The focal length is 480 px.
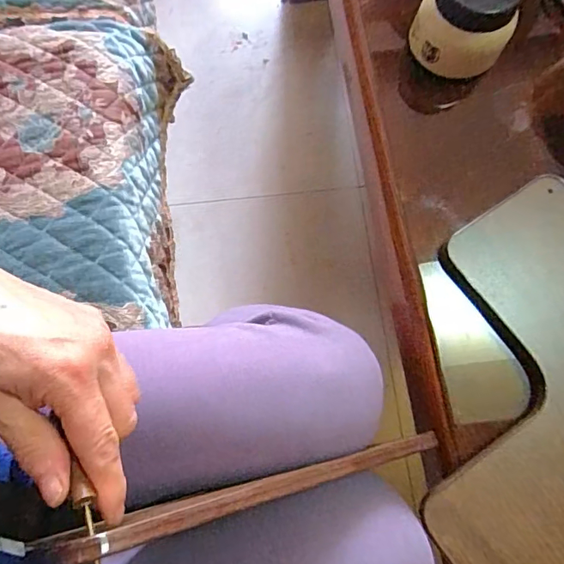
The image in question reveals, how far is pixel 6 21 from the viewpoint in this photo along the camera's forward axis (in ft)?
1.869

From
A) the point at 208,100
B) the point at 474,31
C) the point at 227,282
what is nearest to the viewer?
the point at 474,31

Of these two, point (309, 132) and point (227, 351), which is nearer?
point (227, 351)

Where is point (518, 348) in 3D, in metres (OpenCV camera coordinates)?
(0.183, 0.052, 0.385)

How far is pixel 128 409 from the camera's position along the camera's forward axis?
24.9 centimetres

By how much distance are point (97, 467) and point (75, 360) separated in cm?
5.2

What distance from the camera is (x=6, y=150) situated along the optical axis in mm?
503

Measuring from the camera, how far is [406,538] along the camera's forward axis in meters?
0.321

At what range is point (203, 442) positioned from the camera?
329 millimetres

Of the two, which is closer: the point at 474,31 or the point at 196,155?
the point at 474,31

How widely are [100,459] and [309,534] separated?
15.7 cm

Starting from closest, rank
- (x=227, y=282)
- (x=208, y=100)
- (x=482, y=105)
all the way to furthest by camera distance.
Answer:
1. (x=482, y=105)
2. (x=227, y=282)
3. (x=208, y=100)

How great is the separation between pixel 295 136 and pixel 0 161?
1.980ft

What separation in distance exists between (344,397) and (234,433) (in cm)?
8.3

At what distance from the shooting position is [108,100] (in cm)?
53.2

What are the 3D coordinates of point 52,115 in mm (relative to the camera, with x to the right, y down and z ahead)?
(-257, -186, 518)

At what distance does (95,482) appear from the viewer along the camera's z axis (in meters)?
0.219

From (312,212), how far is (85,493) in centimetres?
75.7

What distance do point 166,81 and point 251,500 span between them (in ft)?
1.996

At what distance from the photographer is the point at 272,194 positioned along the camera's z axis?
0.925 metres

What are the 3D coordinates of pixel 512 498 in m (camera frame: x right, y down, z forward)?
(0.165, 0.157, 0.356)

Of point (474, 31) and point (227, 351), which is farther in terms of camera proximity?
point (474, 31)

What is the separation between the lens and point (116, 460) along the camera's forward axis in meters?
0.228
